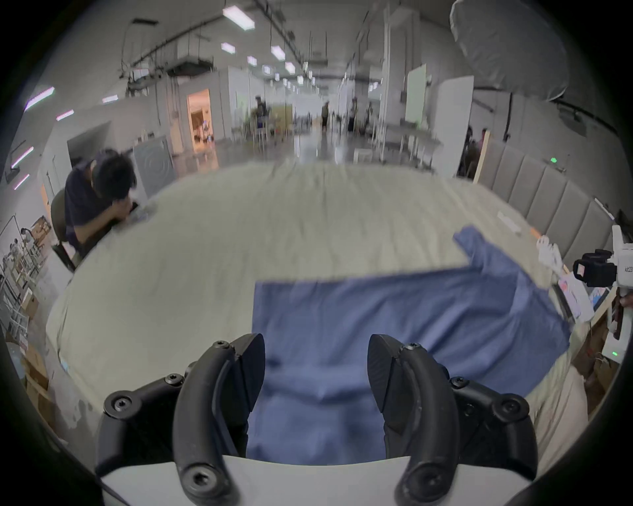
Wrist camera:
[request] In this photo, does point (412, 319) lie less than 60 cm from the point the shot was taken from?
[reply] yes
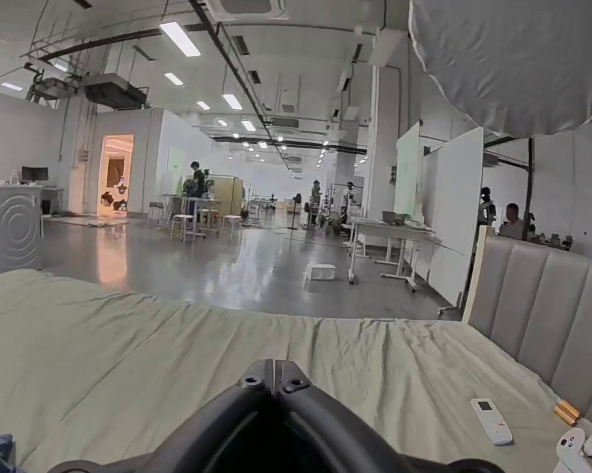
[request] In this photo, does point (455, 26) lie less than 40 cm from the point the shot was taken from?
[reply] no
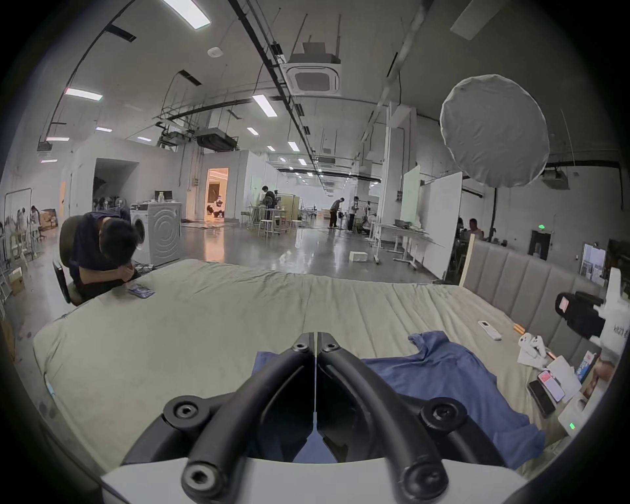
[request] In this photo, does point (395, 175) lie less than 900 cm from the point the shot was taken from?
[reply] yes
